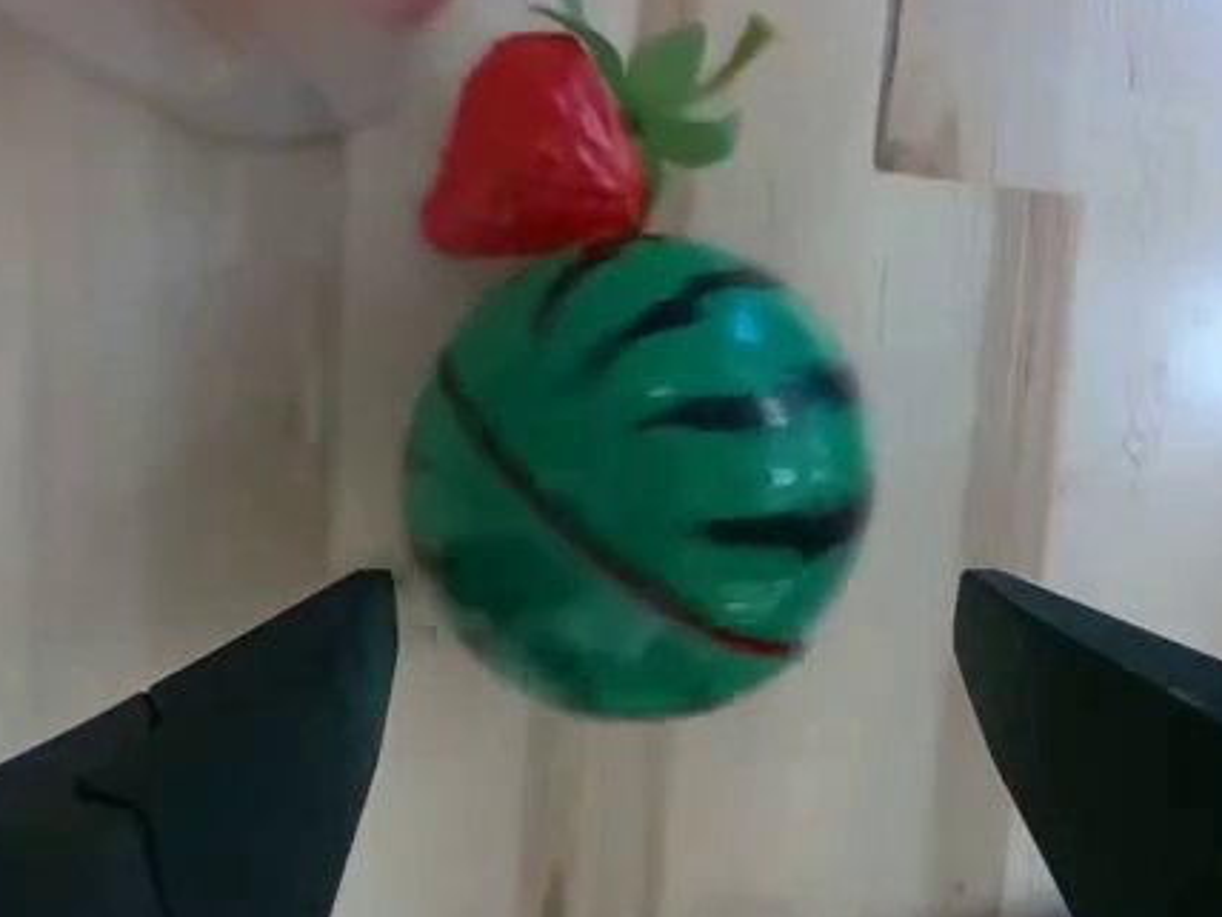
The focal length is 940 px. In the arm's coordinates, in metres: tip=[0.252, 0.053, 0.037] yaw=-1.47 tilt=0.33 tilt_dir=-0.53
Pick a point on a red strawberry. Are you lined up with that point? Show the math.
Red strawberry: pixel (538, 152)
Spot straight below the gripper: (706, 608)
Offset right in the image ≈ -0.017 m
Offset up in the image ≈ 0.056 m
Image right, in the arm's axes = (cos(yaw), sin(yaw)) = (cos(-1.47), sin(-1.47)) = (0.101, -0.995)
Image up, in the arm's axes = (-sin(yaw), cos(yaw)) = (0.995, 0.101)
Move = offset right * image right + offset up * image up = -0.017 * (0.101, -0.995) + 0.056 * (0.995, 0.101) = (0.054, 0.023) m
New position = tip + move = (0.252, 0.053) + (0.054, 0.023) = (0.306, 0.076) m
Length of the move = sqrt(0.054^2 + 0.023^2) = 0.059 m
Lined up (within 0.02 m)? 0.059 >= 0.02, so no
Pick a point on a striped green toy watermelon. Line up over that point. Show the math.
Striped green toy watermelon: pixel (640, 478)
Spot straight below the gripper: (706, 608)
Offset right in the image ≈ -0.009 m
Offset up in the image ≈ 0.016 m
Image right, in the arm's axes = (cos(yaw), sin(yaw)) = (cos(-1.47), sin(-1.47)) = (0.101, -0.995)
Image up, in the arm's axes = (-sin(yaw), cos(yaw)) = (0.995, 0.101)
Move = offset right * image right + offset up * image up = -0.009 * (0.101, -0.995) + 0.016 * (0.995, 0.101) = (0.015, 0.011) m
New position = tip + move = (0.252, 0.053) + (0.015, 0.011) = (0.267, 0.064) m
Length of the move = sqrt(0.015^2 + 0.011^2) = 0.019 m
Lined up before the move (within 0.02 m)? 0.019 < 0.02, so yes
